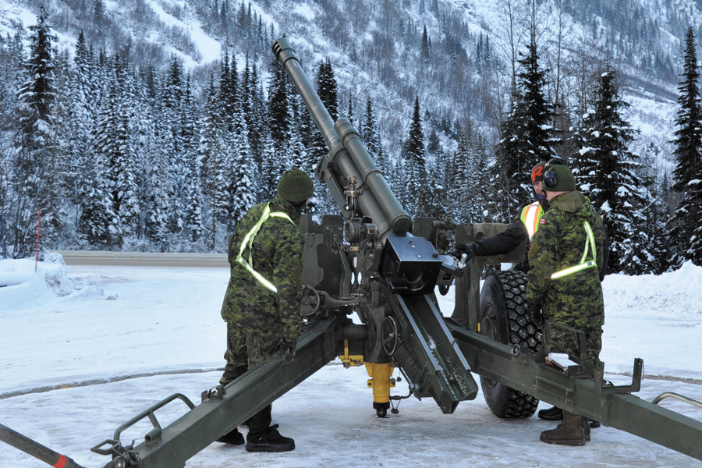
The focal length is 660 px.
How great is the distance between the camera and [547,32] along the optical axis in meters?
26.0

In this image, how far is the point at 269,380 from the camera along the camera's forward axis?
157 inches

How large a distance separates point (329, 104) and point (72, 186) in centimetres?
1951

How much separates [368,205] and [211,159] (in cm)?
4813

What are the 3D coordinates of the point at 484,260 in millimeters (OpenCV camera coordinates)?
(1174, 236, 5770)

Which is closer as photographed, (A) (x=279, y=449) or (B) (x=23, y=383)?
(A) (x=279, y=449)

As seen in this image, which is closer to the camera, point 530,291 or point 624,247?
point 530,291

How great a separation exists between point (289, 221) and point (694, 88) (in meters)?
29.8

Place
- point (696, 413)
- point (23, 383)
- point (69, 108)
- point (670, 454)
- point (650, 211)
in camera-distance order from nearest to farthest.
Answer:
1. point (670, 454)
2. point (696, 413)
3. point (23, 383)
4. point (650, 211)
5. point (69, 108)

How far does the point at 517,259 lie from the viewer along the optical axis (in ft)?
19.2

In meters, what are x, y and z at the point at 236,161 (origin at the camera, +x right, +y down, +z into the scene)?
(-8.14, -5.19, 46.81)

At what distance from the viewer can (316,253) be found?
19.1ft

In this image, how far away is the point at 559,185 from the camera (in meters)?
4.59

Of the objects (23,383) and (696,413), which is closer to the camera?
(696,413)

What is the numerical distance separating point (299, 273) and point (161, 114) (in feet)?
185

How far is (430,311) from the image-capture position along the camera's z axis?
15.7ft

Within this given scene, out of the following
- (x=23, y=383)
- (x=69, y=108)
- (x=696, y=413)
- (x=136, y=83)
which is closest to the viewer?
(x=696, y=413)

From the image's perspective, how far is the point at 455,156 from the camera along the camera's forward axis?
5497cm

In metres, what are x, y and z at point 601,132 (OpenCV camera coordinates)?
(9.32, -3.78, 24.44)

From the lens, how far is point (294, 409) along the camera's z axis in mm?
5578

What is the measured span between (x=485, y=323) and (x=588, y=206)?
1.47m

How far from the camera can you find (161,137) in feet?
169

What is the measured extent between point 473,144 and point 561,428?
52.2m
